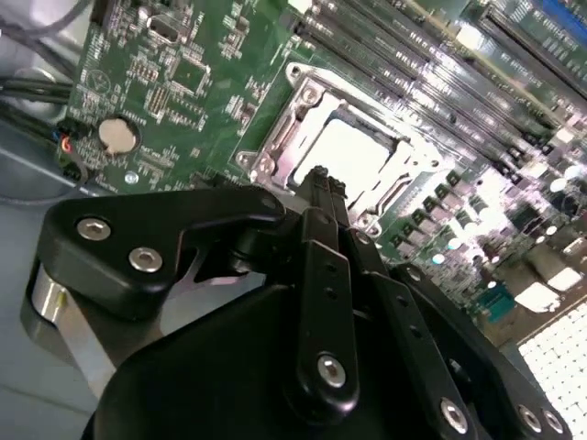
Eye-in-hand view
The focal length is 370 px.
Prompt: whats closer to the camera the surface at x=388, y=150 or the surface at x=132, y=280
Response: Going with the surface at x=132, y=280.

Prompt: What's the as-the-crow-flies distance from the surface at x=112, y=369 to the surface at x=94, y=98? A rough figure will do.
Response: roughly 18 cm

Prompt: Tell me how far into the scene the surface at x=192, y=416 sits, measured from the camera. A rough figure will do.
Response: Roughly 5 cm.

Prompt: From the camera's point of view, is the surface at x=94, y=98 or the surface at x=231, y=345 farther away?
Response: The surface at x=94, y=98 is the more distant one.

Prompt: Quick sanity check: the surface at x=37, y=33 more than 27 cm out from the camera? Yes or no?
Response: no

Prompt: How far is the surface at x=112, y=369 from where the picture was taken? A rough figure will do.
Response: 6 cm.

